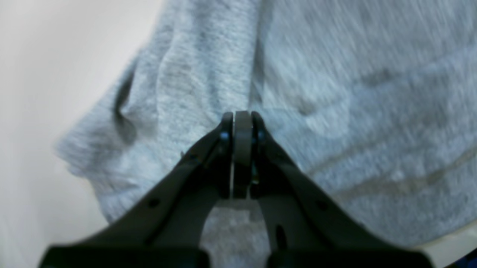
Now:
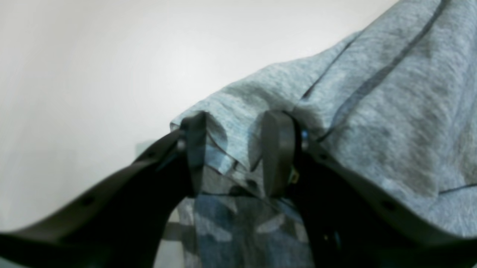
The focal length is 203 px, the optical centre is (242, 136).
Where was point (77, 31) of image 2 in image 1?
[13, 102]
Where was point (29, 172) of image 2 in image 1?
[30, 205]
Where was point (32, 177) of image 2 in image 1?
[33, 207]
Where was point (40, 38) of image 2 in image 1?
out of view
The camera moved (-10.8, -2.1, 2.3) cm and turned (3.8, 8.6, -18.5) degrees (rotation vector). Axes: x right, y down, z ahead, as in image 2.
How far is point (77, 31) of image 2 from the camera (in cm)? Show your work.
Match in image 1: (13, 102)
Lens distortion: too large to triangulate
Depth ≈ 12.8 cm
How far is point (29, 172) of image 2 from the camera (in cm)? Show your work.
Match in image 1: (30, 205)
Lens distortion: too large to triangulate
Depth ≈ 14.5 cm
